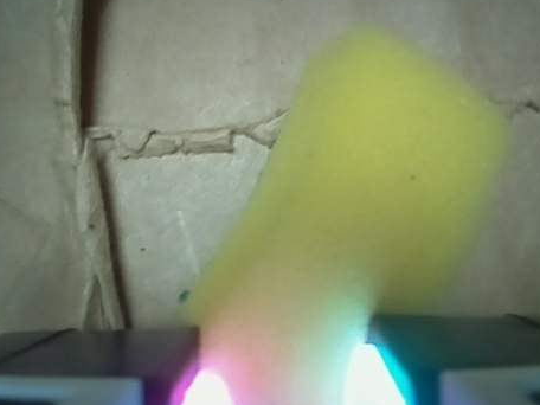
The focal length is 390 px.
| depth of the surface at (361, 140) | 77 mm |
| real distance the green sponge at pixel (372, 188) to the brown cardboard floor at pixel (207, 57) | 42 mm |
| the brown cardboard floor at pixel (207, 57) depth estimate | 79 mm |
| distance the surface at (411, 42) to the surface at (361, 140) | 24 mm |
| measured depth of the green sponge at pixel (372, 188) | 76 mm |
